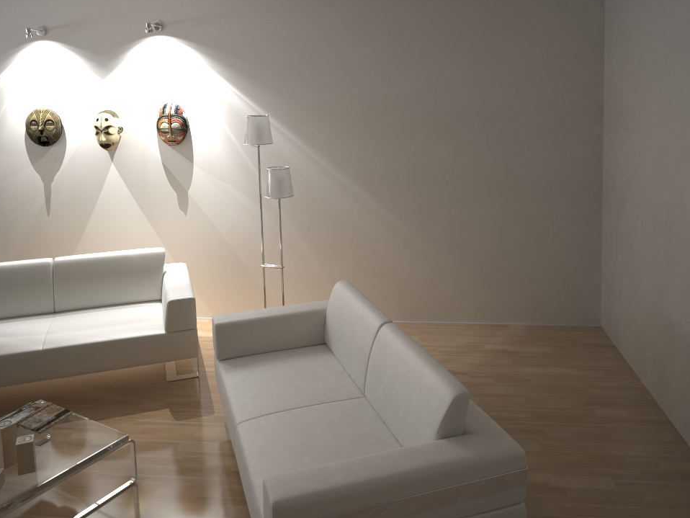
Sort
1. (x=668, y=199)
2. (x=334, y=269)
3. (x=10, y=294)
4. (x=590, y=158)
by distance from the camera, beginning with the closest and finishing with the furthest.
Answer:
(x=668, y=199) < (x=10, y=294) < (x=590, y=158) < (x=334, y=269)

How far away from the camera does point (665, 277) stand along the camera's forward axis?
351cm

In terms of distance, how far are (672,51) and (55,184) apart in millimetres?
4582

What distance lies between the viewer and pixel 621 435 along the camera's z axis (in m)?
3.47

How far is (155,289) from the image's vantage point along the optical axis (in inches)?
178

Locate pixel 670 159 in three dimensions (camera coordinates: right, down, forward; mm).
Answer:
(1728, -524, 3307)

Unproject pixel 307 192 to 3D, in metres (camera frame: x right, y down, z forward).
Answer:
(-0.30, -0.52, 4.91)

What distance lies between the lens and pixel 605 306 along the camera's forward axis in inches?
187

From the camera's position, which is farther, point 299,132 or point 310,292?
point 310,292

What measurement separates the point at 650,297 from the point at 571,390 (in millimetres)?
721

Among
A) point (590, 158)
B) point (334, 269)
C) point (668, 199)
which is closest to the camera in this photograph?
point (668, 199)

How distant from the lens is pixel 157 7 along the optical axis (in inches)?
184

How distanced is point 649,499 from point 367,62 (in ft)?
10.5

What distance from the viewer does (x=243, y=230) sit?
5.06 meters

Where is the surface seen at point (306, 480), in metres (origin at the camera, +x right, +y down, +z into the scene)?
(-0.12, 0.70, 2.17)

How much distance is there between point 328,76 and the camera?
4651 mm

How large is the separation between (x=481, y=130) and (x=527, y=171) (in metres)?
0.46

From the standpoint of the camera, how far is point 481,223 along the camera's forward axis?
4.80 m

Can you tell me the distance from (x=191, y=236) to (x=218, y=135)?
85 centimetres

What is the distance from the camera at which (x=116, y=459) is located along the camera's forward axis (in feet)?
11.2

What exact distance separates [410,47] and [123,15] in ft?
7.43

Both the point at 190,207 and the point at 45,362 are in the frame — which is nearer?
the point at 45,362

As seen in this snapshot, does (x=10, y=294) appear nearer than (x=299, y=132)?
Yes
